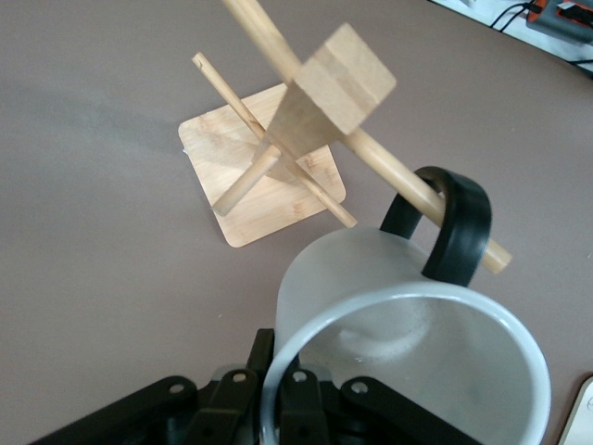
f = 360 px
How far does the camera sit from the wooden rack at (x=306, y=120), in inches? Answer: The range from the camera to the wooden rack at (x=306, y=120) is 5.4 in.
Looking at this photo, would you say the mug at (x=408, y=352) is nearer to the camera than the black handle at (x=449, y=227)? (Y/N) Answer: N
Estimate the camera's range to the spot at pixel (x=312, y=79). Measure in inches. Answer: The spot at pixel (x=312, y=79) sits 4.4 in from the camera.
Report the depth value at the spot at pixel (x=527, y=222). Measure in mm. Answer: In camera coordinates, the spot at pixel (x=527, y=222) has a depth of 517 mm.
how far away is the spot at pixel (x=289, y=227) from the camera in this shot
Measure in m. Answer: Looking through the camera, the spot at pixel (x=289, y=227) is about 0.459 m away.
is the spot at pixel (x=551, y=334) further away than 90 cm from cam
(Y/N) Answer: N
